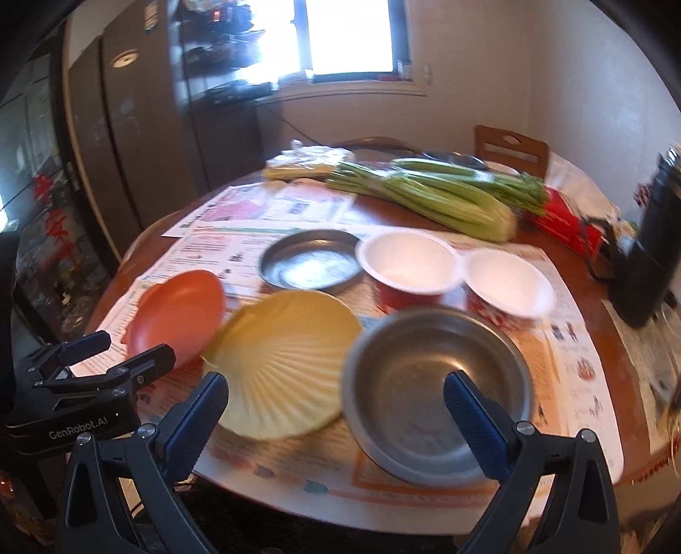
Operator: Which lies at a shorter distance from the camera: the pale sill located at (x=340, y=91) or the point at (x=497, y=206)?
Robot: point at (x=497, y=206)
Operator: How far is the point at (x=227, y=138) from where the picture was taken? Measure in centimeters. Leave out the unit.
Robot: 95.1
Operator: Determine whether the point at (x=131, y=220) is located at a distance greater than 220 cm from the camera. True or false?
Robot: false
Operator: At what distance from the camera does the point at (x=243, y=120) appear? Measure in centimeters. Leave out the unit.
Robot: 102.7
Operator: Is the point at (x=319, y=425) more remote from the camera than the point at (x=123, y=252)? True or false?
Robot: false
